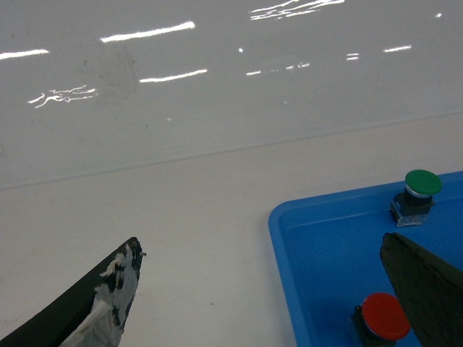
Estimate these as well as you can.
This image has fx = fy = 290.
Q: What's the lateral misalignment of the blue tray at (327, 236) relative to the jaws? Reply in plain English.
A: Estimate: 10.8 cm to the right.
Q: How far away does the blue tray at (327, 236) sit from the point where this was shot? Reply in plain English.
A: I'd say 38.2 cm.
